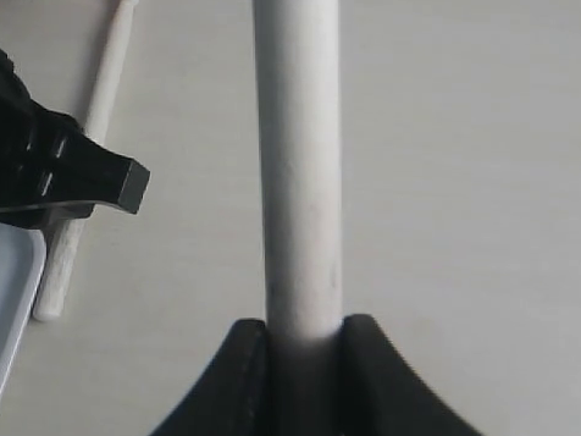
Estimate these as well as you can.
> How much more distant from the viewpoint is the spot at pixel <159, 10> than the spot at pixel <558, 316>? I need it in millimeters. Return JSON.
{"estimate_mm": 59}
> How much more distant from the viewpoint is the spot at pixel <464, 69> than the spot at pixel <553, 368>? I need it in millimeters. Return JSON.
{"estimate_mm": 62}
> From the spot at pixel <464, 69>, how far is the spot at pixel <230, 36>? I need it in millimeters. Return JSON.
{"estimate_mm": 159}
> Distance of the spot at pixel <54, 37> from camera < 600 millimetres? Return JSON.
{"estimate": true}
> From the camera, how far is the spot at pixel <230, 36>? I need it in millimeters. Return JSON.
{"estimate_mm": 403}
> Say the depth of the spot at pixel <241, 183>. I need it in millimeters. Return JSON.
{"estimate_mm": 369}
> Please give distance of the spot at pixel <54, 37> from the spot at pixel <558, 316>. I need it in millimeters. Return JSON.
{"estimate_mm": 360}
